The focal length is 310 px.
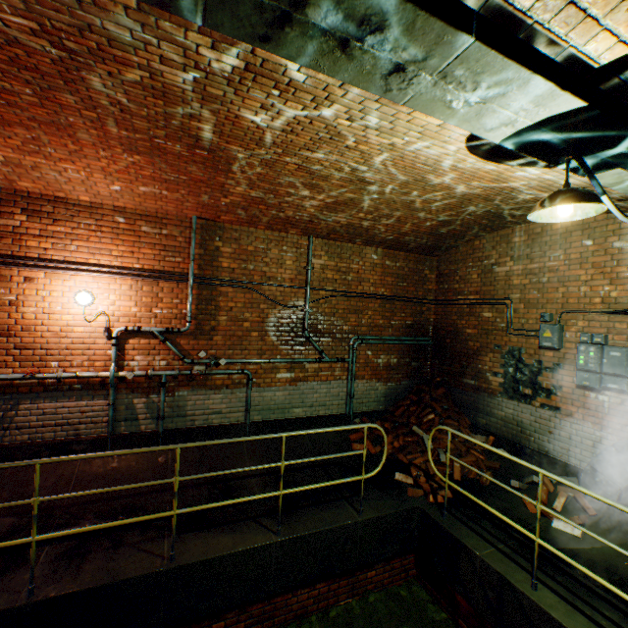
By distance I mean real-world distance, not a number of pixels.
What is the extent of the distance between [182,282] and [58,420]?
2.85 metres

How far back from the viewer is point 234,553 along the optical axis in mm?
3752

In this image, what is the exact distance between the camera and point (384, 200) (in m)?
5.09

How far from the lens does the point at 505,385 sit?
20.0 ft

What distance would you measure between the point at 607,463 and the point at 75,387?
8.04m

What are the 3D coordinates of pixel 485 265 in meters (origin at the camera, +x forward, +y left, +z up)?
(6.62, -3.61, 1.02)

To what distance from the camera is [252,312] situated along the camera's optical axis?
609 centimetres

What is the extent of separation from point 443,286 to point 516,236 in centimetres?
194

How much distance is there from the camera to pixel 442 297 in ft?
25.1

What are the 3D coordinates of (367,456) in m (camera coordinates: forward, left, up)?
(6.11, -1.04, -2.78)

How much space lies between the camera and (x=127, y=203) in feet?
16.7

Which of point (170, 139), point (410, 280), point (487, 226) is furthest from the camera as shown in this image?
point (410, 280)

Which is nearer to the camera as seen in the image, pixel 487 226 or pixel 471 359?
pixel 487 226

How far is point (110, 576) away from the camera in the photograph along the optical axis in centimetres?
330

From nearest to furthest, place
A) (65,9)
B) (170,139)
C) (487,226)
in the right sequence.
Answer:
(65,9)
(170,139)
(487,226)

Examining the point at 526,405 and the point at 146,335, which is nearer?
the point at 146,335

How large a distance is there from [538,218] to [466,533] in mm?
4142

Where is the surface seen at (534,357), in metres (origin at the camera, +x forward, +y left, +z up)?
(5.63, -3.95, -0.78)

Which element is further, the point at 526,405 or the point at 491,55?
the point at 526,405

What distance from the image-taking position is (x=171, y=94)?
2.74 m

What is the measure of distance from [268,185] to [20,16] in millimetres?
2969

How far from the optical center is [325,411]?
6789 millimetres

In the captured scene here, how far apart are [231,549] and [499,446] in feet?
16.7
